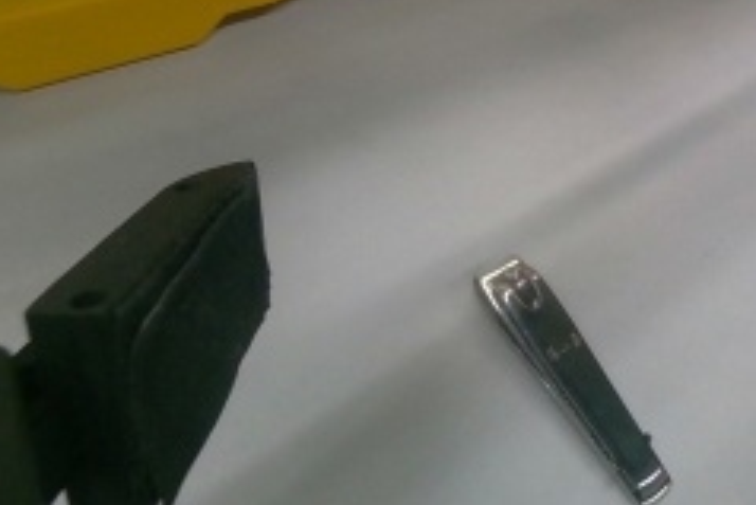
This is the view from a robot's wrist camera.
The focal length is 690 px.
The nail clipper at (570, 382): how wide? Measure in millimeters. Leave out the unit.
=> 11
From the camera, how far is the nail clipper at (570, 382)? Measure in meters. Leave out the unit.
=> 0.146
